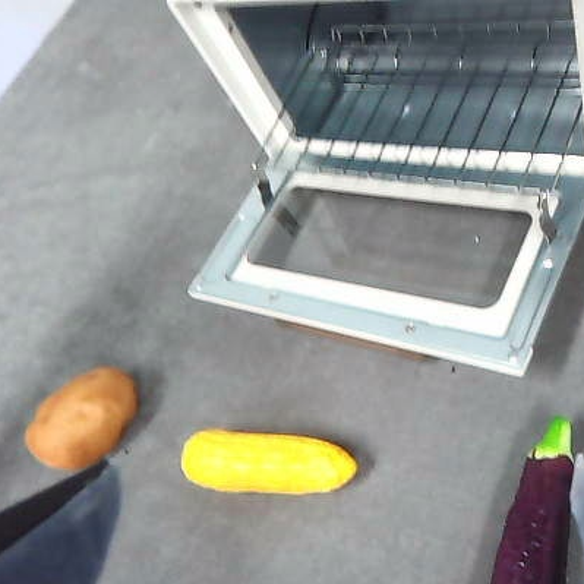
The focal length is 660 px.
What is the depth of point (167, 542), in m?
0.50
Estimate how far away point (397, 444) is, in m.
0.47
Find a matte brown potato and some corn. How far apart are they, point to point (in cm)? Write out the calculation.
Matte brown potato: at (78, 425), depth ≈ 51.4 cm
Corn: at (234, 461), depth ≈ 46.1 cm
Gap across the image ≈ 13.2 cm
Depth gap = 51.4 - 46.1 = 5.3 cm
Straight-line distance = √(gap across the image² + depth gap²) = √(13.2² + 5.3²) = 14.2 cm
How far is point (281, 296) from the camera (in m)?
0.52
